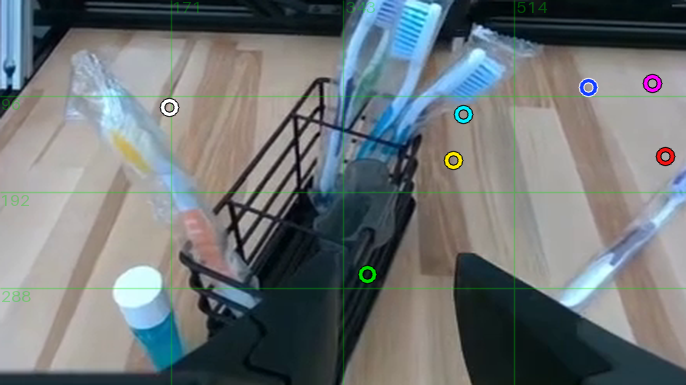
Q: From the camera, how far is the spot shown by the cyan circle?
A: Somewhere near 0.447 m.
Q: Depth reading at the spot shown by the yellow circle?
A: Its depth is about 0.408 m.
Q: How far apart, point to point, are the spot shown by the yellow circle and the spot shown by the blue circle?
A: The distance is about 0.175 m.
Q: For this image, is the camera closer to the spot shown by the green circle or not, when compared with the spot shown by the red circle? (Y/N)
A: Y
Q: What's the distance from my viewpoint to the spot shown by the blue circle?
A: Somewhere near 0.474 m.
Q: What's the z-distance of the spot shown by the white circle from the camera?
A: It's roughly 0.448 m from the lens.
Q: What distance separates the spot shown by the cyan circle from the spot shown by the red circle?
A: Straight line: 0.169 m.
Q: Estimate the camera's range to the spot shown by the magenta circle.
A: I'd say 0.479 m.
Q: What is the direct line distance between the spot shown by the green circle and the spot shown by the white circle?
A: roughly 0.271 m
